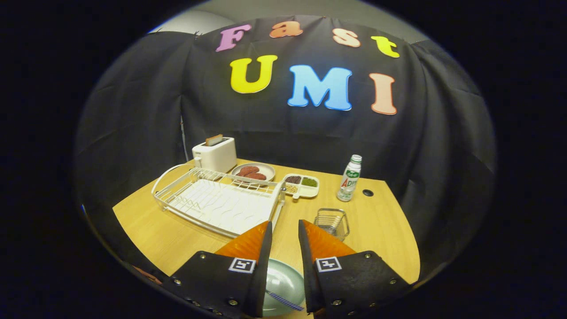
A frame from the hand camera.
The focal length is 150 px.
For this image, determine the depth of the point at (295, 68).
About 0.625 metres.
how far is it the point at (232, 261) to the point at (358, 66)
About 0.944 metres.
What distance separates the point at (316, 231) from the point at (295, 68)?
About 0.849 metres.
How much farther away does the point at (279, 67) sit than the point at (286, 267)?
About 0.405 metres.
